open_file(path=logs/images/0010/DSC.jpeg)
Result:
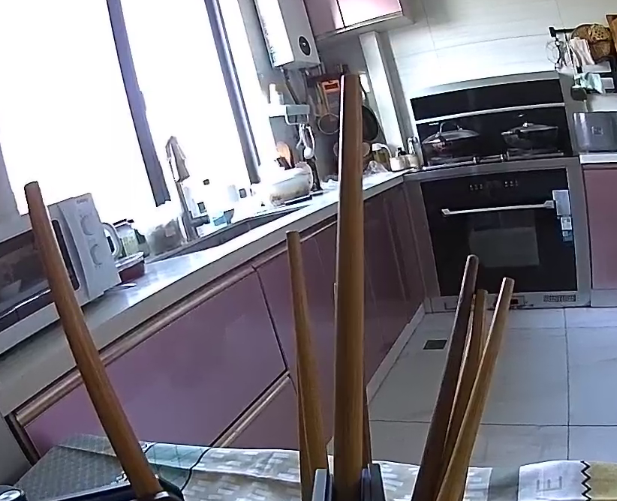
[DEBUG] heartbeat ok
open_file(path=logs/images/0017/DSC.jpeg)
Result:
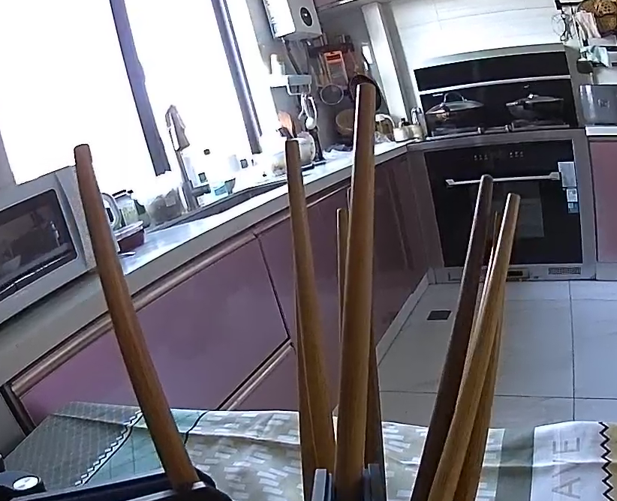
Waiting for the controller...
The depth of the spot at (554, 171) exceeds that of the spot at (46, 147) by 0.65 m.
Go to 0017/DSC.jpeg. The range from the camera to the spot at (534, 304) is 2.01 m.
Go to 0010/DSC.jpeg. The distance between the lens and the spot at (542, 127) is 2.19 m.
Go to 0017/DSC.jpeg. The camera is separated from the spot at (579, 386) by 1.35 m.
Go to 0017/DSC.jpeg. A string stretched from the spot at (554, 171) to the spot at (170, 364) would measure 1.98 m.
